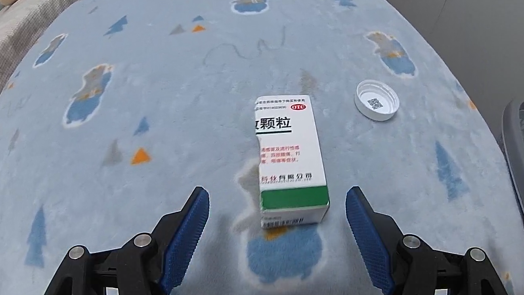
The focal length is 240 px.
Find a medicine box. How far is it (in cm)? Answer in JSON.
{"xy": [291, 160], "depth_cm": 13.3}
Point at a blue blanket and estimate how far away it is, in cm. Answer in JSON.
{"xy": [157, 63], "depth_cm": 22.0}
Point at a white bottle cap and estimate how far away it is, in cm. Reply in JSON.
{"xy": [377, 105], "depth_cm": 20.1}
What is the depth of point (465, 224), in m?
0.140
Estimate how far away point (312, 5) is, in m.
0.310
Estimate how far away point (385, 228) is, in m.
0.083
